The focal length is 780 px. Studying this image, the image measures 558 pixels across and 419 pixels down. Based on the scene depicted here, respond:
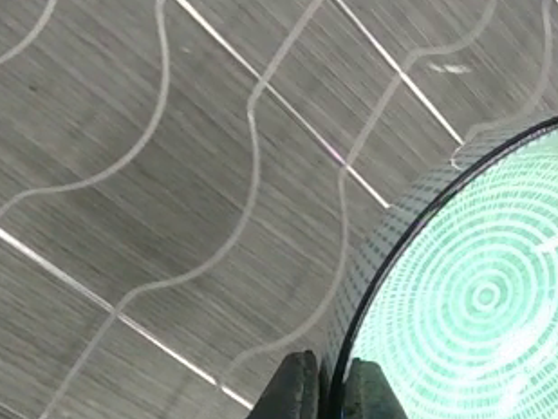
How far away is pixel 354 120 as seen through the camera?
0.315m

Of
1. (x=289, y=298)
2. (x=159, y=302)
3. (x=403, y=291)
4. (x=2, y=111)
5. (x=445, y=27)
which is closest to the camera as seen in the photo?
(x=403, y=291)

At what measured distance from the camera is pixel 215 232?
278 millimetres

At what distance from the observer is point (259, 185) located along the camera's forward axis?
0.290 meters

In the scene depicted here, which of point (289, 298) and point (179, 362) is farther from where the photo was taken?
point (289, 298)

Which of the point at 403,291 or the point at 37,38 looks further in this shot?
the point at 37,38

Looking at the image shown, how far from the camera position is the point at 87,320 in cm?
25.2

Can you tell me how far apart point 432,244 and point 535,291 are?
0.034m

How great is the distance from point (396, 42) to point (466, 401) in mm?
191

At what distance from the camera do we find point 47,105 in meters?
0.251

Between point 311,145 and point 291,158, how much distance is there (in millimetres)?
11

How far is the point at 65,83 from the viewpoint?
255mm

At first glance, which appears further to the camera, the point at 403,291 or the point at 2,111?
the point at 2,111

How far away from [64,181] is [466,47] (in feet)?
0.632

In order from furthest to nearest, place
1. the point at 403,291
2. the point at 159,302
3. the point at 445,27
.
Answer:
1. the point at 445,27
2. the point at 159,302
3. the point at 403,291

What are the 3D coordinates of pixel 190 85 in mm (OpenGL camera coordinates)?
(-30, 42, -278)

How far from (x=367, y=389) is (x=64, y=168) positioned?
16.1 centimetres

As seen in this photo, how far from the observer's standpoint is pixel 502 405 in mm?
178

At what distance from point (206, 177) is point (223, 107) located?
26 millimetres

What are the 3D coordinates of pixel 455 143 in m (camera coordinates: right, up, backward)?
(0.079, 0.029, -0.345)

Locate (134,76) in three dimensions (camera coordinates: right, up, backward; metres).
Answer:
(-0.047, 0.043, -0.267)

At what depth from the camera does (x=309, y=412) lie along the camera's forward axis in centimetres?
10.9

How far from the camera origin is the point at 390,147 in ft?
1.064
